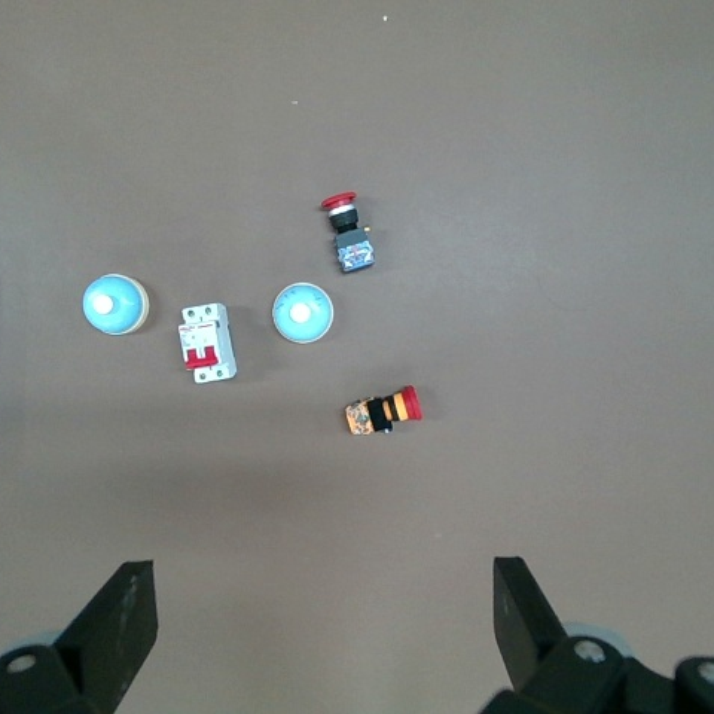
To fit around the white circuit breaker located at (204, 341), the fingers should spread 5 centimetres.
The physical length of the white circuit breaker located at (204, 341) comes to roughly 8 centimetres.
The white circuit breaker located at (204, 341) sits 56 centimetres from the camera.
